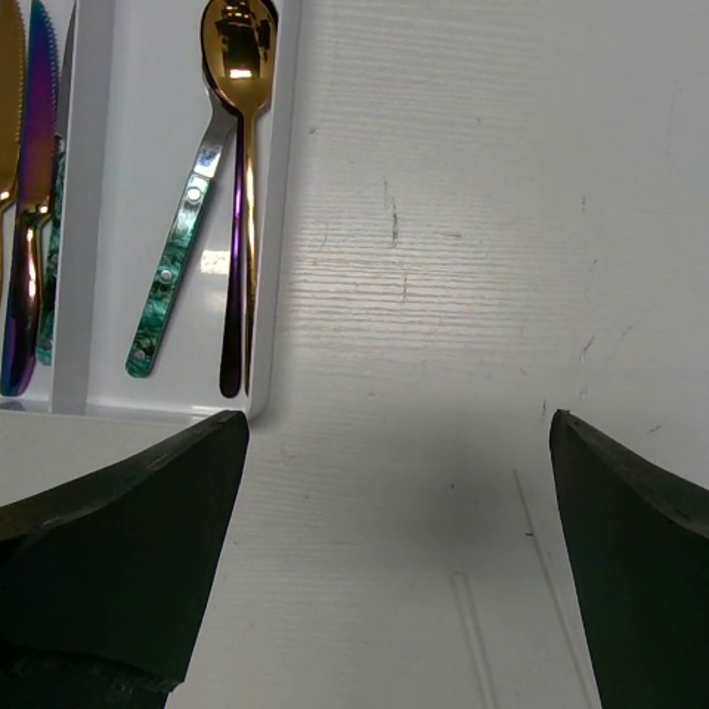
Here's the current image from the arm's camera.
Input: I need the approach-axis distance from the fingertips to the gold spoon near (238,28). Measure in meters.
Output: About 0.23 meters.
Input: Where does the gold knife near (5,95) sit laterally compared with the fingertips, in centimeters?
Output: Left 22 centimeters.
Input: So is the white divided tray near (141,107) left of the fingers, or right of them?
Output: Left.
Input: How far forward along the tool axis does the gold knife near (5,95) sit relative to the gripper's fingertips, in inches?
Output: About 9 inches.
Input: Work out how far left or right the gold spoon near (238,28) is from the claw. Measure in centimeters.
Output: Left 9 centimeters.
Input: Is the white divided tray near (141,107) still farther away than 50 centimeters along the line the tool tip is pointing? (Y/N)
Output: N.
